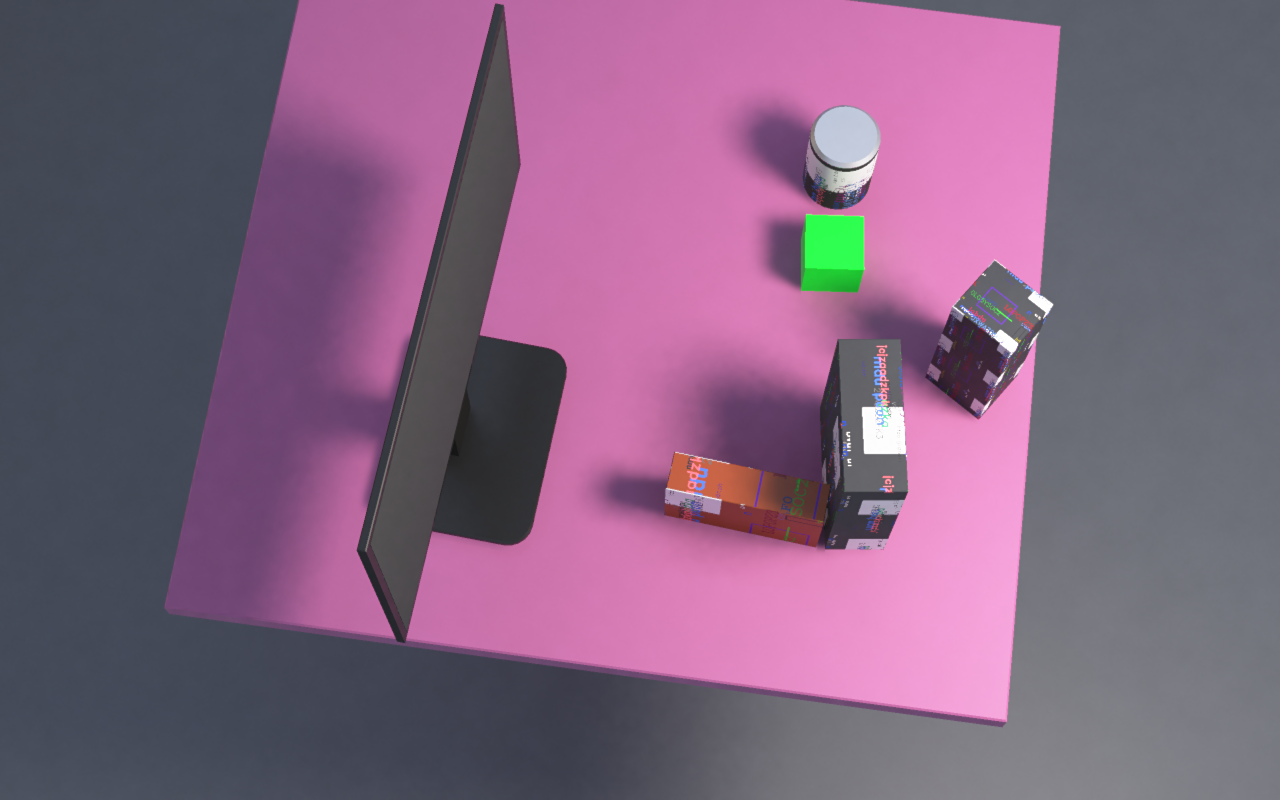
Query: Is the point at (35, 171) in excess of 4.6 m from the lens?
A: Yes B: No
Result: B
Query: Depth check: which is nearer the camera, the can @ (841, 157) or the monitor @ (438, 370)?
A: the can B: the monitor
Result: B
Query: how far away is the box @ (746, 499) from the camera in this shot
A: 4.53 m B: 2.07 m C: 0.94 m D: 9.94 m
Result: B
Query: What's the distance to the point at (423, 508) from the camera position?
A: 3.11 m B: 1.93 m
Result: B
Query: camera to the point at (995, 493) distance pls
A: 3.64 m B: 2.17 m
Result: B
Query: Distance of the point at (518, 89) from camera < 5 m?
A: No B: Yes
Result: B
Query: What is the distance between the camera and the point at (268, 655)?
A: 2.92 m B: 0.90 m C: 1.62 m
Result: A
